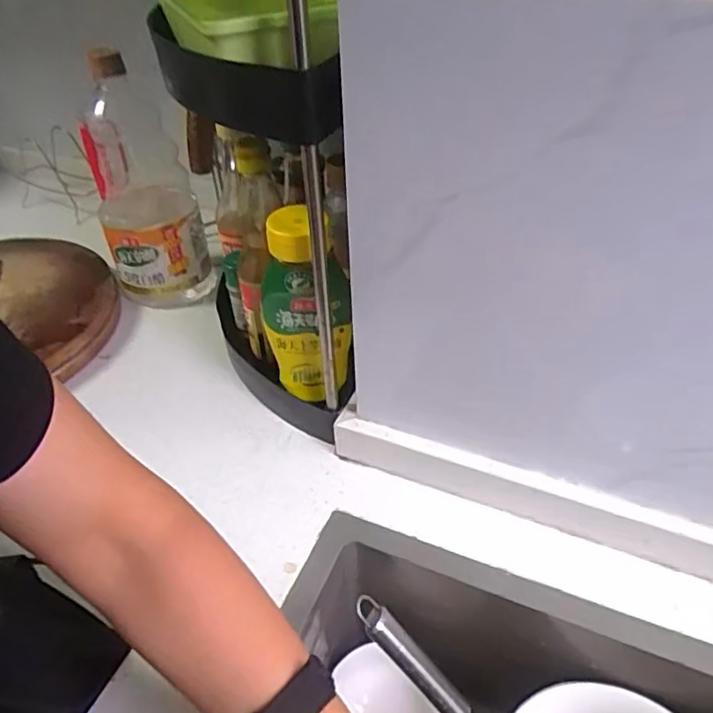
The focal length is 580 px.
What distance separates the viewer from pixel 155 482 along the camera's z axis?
33.3cm

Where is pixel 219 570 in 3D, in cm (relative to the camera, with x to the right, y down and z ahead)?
(-7.6, 11.9, 32.2)

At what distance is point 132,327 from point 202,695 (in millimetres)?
545

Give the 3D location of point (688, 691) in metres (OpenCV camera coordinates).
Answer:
(0.250, 0.252, 0.435)

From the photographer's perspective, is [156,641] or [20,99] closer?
[156,641]

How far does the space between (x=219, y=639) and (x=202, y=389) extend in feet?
1.277

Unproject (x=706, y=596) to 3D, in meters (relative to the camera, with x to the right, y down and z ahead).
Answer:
(0.270, 0.185, 0.447)

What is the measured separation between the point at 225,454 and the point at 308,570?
0.163m

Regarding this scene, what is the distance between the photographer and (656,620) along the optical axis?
0.440 metres

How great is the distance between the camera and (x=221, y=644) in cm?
30.3

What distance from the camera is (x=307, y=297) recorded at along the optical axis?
19.41 inches

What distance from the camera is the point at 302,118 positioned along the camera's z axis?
384mm

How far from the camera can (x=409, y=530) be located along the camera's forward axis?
1.652ft

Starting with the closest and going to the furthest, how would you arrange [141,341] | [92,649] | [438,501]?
[92,649] < [438,501] < [141,341]

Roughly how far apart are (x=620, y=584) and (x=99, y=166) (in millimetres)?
680

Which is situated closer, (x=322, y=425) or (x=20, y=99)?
(x=322, y=425)

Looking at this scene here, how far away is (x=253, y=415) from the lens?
61.1cm

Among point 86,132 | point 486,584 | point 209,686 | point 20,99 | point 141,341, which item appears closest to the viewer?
point 209,686

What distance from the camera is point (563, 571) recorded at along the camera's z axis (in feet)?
1.534

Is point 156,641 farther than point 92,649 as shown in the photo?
No

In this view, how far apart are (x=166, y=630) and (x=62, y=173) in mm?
912

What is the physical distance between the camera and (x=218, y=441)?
599 mm

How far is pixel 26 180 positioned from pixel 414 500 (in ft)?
2.895
